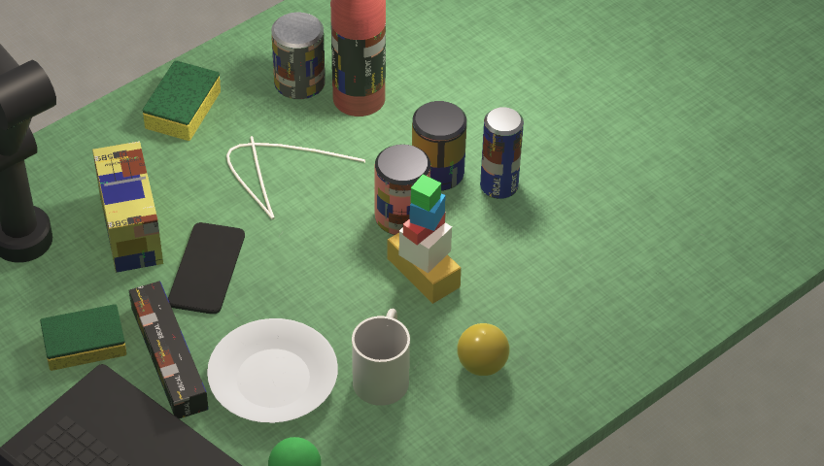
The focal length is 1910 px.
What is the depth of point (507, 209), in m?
2.62
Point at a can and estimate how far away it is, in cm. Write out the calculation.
Position in the image: (397, 183)
Endpoints: (402, 145), (402, 227)
Apparent span = 227 - 145 = 82 px
True span ~ 11.2 cm
Distance = focal length * true span / apparent span = 1910 * 11.2 / 82 = 260.9 cm
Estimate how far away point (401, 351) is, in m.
2.34
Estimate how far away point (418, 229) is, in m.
2.44
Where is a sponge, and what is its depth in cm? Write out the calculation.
Position in the image: (182, 100)
Endpoints: (158, 85), (205, 114)
Apparent span = sqrt((205 - 158)**2 + (114 - 85)**2) = 55 px
True span ~ 8.0 cm
Distance = focal length * true span / apparent span = 1910 * 8.0 / 55 = 277.8 cm
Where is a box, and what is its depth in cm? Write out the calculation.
Position in the image: (168, 349)
Endpoints: (150, 356), (185, 342)
Apparent span = sqrt((185 - 150)**2 + (356 - 342)**2) = 38 px
True span ~ 4.7 cm
Distance = focal length * true span / apparent span = 1910 * 4.7 / 38 = 236.2 cm
